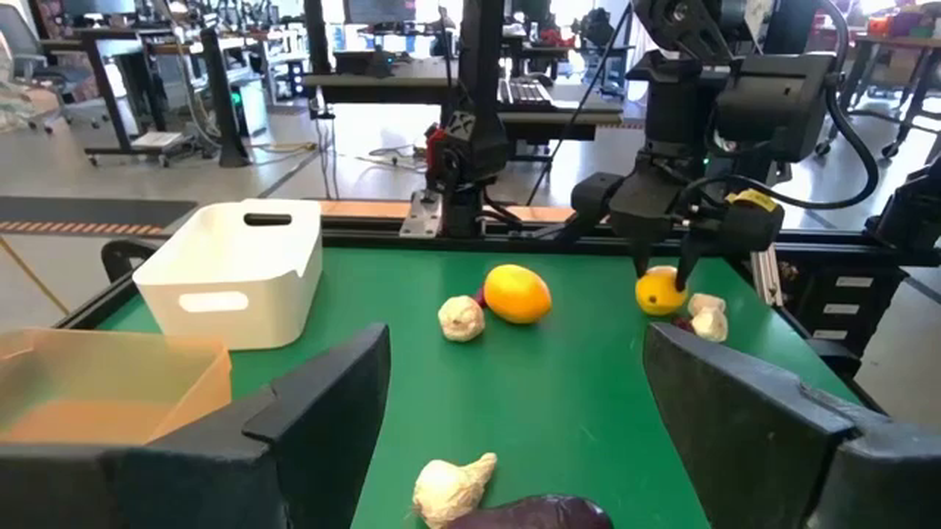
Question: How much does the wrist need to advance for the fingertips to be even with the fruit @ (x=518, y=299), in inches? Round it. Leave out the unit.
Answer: 14

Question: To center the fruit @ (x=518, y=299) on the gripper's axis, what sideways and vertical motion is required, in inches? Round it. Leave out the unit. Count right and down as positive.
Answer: (1, 5)

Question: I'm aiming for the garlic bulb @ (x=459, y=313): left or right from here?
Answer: left

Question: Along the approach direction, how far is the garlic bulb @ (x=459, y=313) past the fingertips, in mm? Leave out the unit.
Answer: 319

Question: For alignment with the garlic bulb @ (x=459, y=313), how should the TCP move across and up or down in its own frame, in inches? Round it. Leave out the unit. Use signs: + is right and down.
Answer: (-1, 5)

